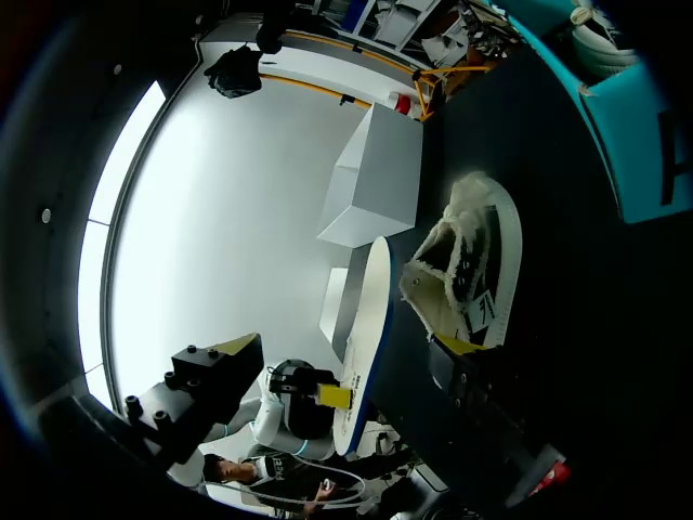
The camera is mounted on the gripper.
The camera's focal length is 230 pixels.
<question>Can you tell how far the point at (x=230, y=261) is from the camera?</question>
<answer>147.9 centimetres.</answer>
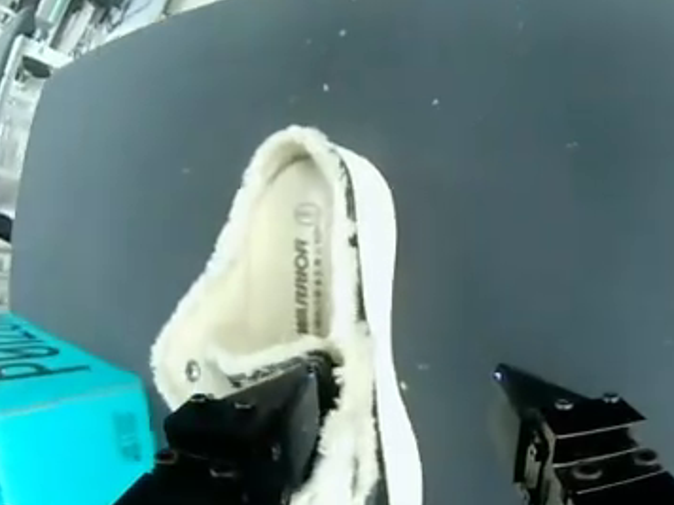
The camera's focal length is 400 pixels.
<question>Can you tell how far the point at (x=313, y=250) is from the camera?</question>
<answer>21.2 centimetres.</answer>
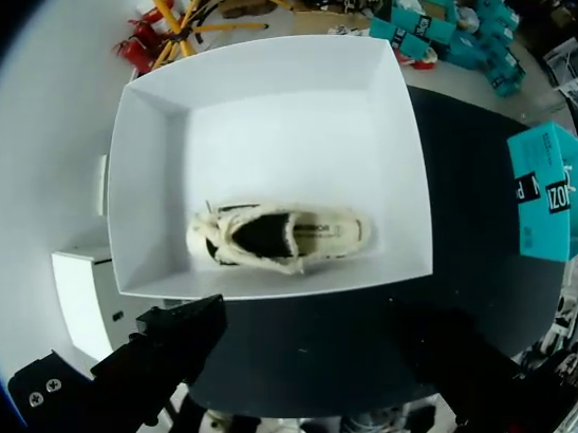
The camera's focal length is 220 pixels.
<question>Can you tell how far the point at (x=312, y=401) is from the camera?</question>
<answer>33.6 centimetres.</answer>
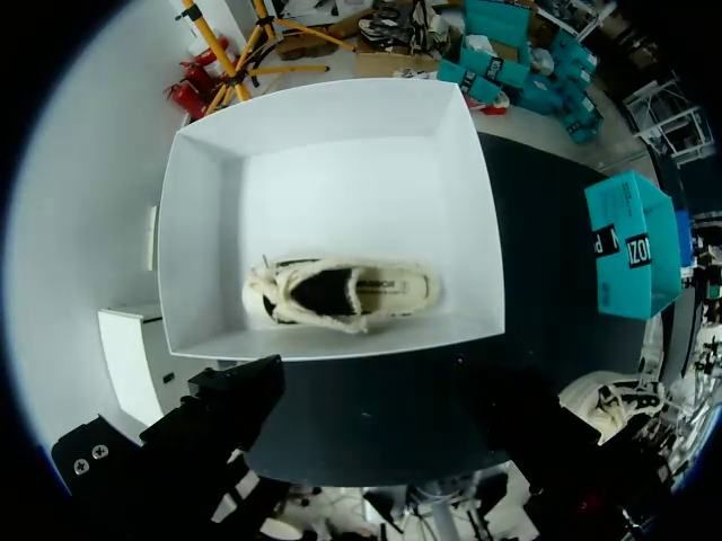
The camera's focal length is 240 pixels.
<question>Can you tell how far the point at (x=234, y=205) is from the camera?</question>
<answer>33.9 centimetres.</answer>
